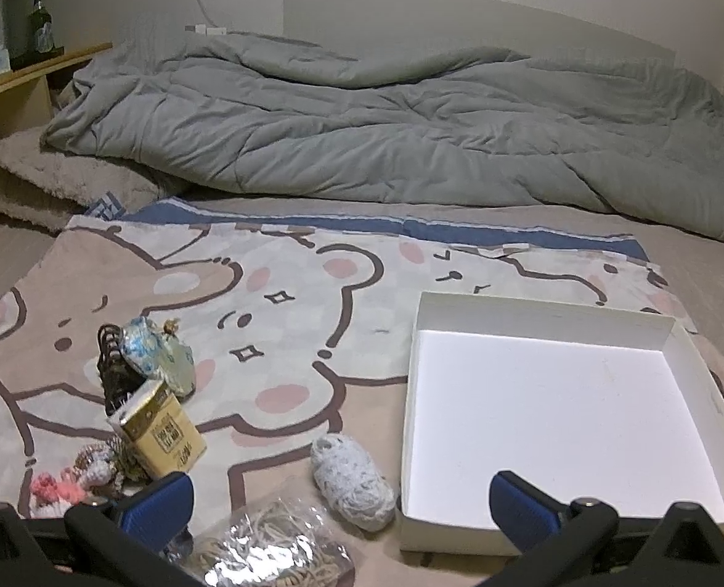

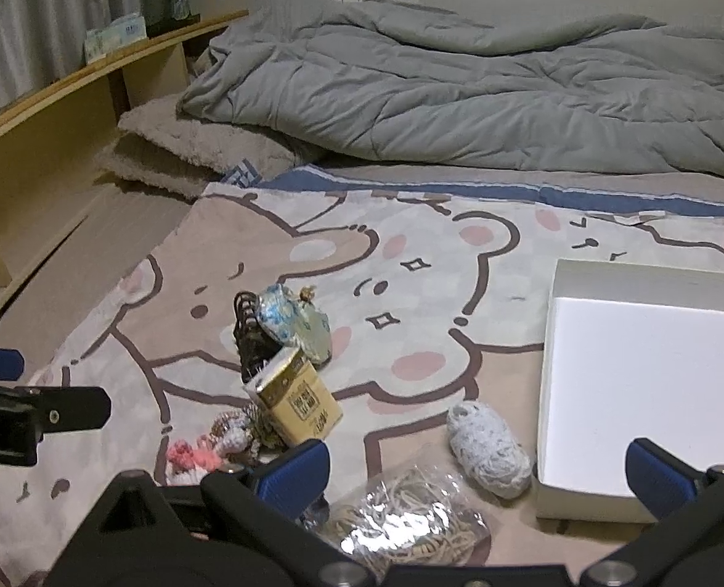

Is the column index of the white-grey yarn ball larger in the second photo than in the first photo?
yes
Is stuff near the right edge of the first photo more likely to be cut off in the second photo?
yes
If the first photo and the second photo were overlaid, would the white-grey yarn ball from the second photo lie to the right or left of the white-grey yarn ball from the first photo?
right
